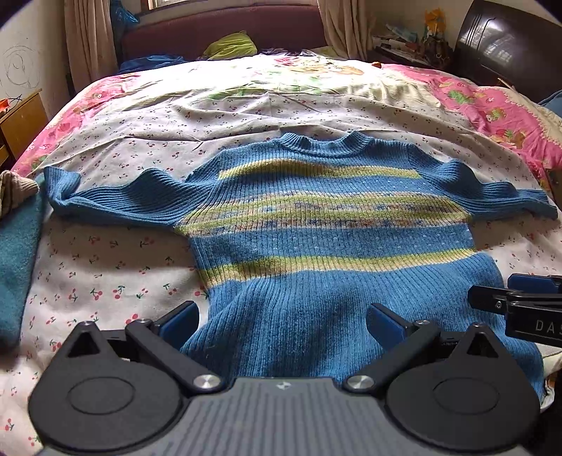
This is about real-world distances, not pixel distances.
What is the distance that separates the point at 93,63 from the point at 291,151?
2.161 m

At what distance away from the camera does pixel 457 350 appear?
0.215ft

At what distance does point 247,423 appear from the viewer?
0.046 metres

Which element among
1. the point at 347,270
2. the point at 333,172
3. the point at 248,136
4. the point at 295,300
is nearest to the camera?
the point at 295,300

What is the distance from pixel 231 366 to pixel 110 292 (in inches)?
5.90

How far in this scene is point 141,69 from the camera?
133.5 cm

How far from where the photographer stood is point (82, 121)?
56.4 centimetres

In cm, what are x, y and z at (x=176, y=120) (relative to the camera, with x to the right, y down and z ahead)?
(-22.1, -25.5, 46.9)

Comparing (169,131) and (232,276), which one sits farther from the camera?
(169,131)

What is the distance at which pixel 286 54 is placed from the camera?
1.443 meters

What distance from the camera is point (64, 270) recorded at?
0.771 feet

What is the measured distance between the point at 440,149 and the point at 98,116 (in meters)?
0.788

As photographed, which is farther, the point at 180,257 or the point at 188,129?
the point at 188,129

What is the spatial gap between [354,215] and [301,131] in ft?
0.681

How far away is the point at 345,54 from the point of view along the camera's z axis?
58.87 inches

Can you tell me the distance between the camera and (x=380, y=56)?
50.85 inches

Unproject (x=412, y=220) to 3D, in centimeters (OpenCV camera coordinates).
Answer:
(15.7, -2.7, 28.9)

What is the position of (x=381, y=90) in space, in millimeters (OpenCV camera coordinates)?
(269, -416, 589)

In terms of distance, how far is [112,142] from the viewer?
389 millimetres

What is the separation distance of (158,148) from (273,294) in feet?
1.144

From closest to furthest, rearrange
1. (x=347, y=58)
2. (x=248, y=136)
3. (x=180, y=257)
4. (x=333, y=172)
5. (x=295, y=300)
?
1. (x=295, y=300)
2. (x=180, y=257)
3. (x=333, y=172)
4. (x=248, y=136)
5. (x=347, y=58)

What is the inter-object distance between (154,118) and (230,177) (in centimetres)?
30.7

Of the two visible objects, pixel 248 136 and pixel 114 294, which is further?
pixel 248 136
